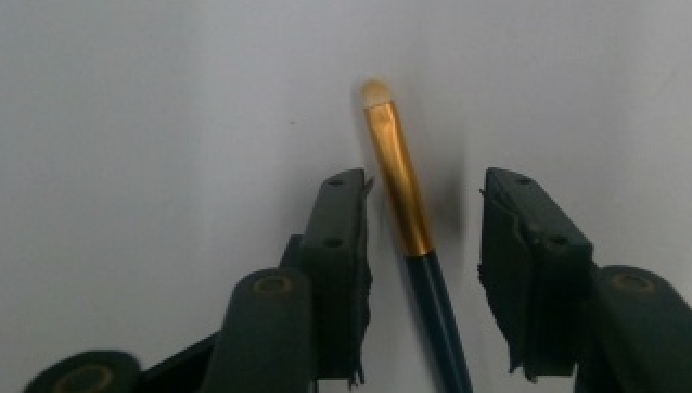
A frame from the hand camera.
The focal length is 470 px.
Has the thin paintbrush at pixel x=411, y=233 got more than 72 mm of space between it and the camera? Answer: yes
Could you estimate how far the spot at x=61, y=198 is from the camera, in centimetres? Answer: 10.8 cm
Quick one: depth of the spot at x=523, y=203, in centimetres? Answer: 7.9 cm
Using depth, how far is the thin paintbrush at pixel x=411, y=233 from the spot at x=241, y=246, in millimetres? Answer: 40 mm
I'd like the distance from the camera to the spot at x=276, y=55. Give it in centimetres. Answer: 10.3 cm
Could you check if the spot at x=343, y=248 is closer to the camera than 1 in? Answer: no
